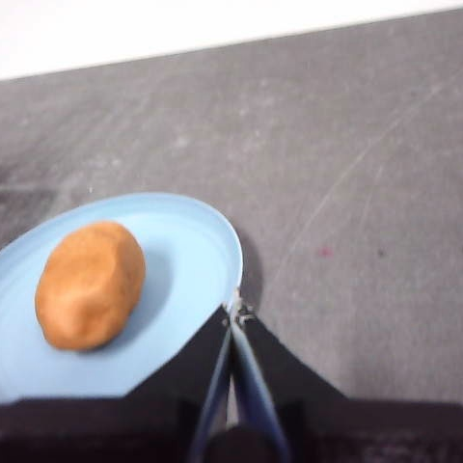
- the plate at (198, 251) distance to camera: 33 centimetres
- length of the potato at (92, 284): 9 centimetres
- spatial distance the plate at (198, 251) to the potato at (92, 284): 10 centimetres
- the potato at (92, 284) breadth: 6 centimetres
